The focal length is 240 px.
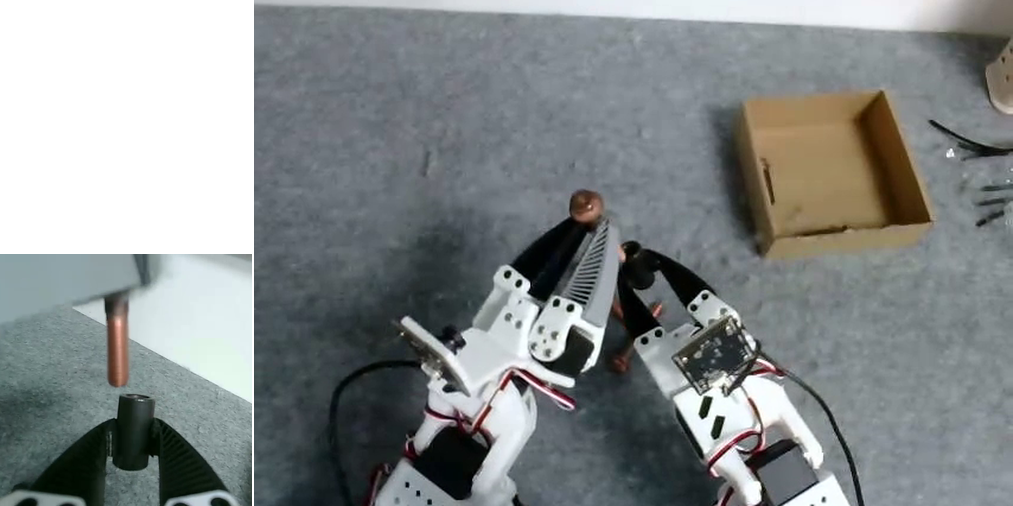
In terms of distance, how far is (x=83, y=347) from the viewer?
18.66 inches

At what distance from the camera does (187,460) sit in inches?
3.55

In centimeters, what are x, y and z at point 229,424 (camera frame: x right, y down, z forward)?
(16.5, 7.2, 36.6)

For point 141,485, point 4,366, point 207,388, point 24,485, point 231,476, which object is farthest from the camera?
point 207,388

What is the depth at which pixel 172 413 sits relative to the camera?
0.356m

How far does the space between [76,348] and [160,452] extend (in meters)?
0.391

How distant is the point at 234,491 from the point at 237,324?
11.21 inches

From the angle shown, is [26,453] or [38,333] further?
[38,333]

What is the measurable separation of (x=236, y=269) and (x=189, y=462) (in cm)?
40.6

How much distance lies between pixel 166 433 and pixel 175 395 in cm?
29.9

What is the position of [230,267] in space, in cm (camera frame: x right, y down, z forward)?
(17.9, -19.3, 39.4)

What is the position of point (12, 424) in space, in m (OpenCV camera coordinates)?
(-0.127, 0.050, 0.277)

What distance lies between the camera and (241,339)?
0.419 meters

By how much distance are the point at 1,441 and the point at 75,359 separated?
0.661 feet

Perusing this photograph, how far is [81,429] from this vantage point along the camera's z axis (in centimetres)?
29.2

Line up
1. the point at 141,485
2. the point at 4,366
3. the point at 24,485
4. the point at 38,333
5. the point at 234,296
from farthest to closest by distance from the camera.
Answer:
the point at 38,333 → the point at 234,296 → the point at 4,366 → the point at 141,485 → the point at 24,485

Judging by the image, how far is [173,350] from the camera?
0.508 m

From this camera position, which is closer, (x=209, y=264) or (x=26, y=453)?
(x=26, y=453)

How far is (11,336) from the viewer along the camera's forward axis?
1.464ft

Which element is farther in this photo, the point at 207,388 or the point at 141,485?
the point at 207,388

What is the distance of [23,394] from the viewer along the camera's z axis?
32.2cm

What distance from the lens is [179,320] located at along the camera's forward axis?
1.568 feet

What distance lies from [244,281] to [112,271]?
1.313ft
